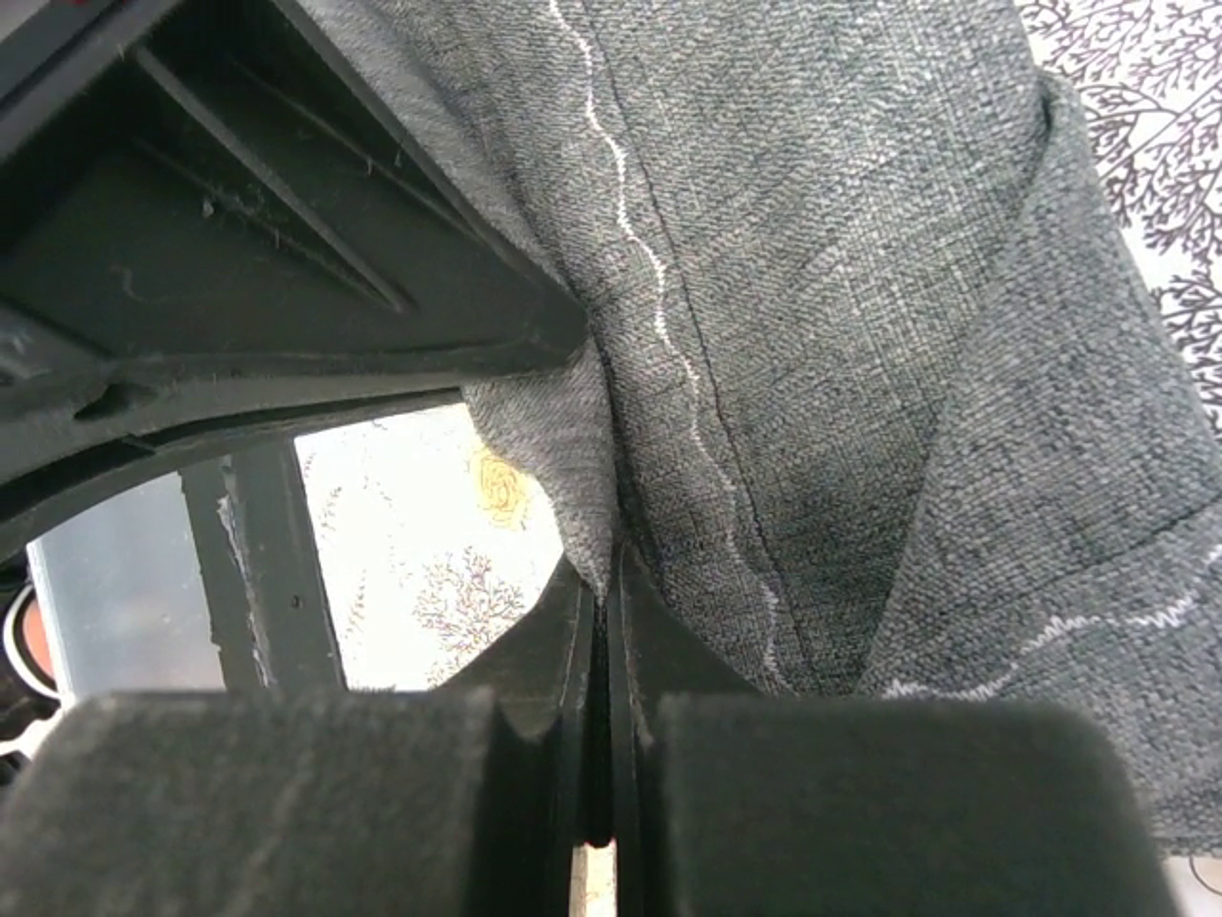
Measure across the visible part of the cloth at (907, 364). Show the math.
True size ~ 9.7 cm
Opposite edges: (555, 510), (1134, 271)
Size in pixels = sqrt((1134 - 555)**2 + (510 - 271)**2) = 626 px
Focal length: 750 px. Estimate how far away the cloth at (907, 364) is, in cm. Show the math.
Depth = focal length * true size / size in pixels = 750 * 9.7 / 626 = 11.6 cm
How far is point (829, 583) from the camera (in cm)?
13.0
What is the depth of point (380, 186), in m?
0.124
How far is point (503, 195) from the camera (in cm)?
15.9
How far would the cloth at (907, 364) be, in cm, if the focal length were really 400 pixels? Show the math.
Depth = focal length * true size / size in pixels = 400 * 9.7 / 626 = 6.2 cm
